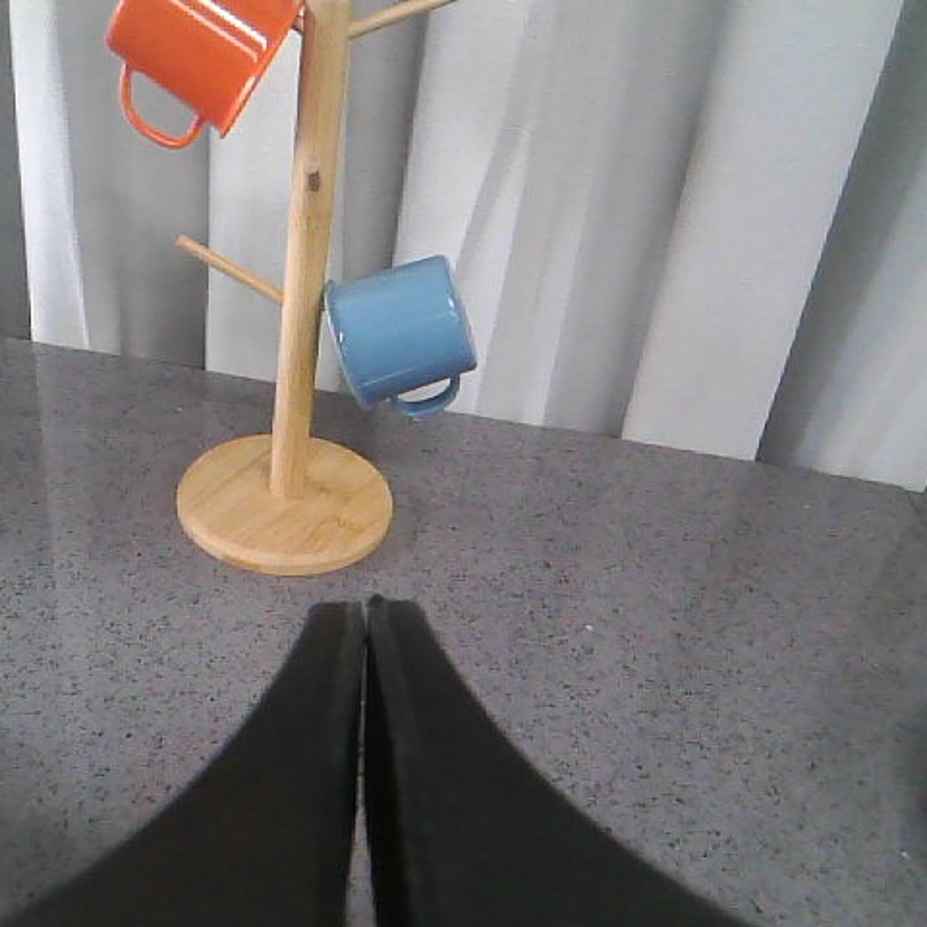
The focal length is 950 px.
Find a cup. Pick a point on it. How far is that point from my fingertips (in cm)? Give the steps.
Where the fingertips would meet: pixel (384, 701), depth ≈ 11.7 cm
Cup: pixel (398, 323), depth ≈ 49.1 cm
Ahead = object depth - fingertip depth = 49.1 - 11.7 = 37.4 cm
Right of the fingertips ≈ 1.7 cm
Down from the fingertips ≈ -9.3 cm
Total distance = √(ahead² + right² + down²) = √(37.4² + 1.7² + (-9.3)²) = 38.6 cm
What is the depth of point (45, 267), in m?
0.700
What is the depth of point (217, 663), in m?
0.476
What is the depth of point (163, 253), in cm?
71.4
